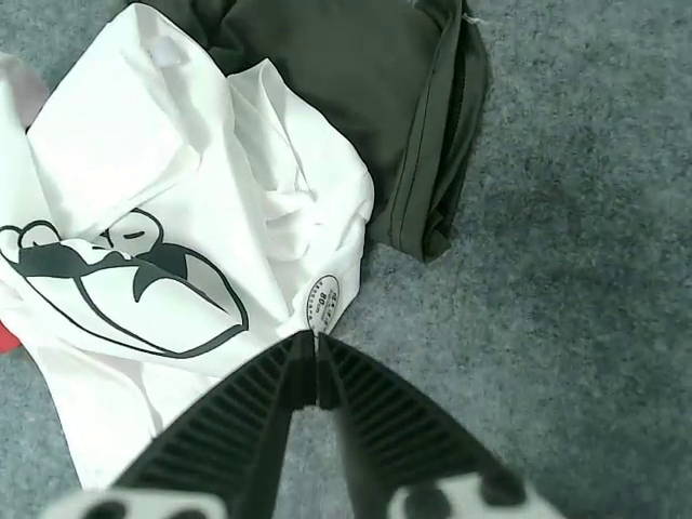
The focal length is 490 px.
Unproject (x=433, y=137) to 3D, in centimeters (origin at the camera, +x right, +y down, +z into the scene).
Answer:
(4.7, -6.5, 25.7)

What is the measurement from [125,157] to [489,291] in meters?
0.20

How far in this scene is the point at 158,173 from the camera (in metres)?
0.23

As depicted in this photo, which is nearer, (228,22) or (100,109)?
(100,109)

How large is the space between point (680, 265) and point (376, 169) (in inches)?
6.80

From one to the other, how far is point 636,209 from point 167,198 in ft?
0.82

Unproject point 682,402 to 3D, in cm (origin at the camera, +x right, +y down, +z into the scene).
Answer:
(17.9, 7.5, 25.8)

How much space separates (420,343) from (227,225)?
12.5 centimetres

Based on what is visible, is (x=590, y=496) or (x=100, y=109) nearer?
(x=100, y=109)

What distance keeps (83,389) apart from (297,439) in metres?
0.12

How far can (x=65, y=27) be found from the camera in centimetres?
31.8

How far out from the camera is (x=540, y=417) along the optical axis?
266 mm

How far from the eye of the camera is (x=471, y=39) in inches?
10.94

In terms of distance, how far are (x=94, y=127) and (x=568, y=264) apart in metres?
0.25

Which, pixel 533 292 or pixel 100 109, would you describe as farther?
pixel 533 292

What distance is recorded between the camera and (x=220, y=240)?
0.811ft

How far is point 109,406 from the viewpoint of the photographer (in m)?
0.26

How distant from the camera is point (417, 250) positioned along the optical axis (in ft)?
0.83

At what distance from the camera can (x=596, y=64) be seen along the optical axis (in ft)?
0.92

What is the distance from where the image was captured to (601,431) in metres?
0.26

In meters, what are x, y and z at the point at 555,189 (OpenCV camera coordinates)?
(0.119, -0.040, 0.275)
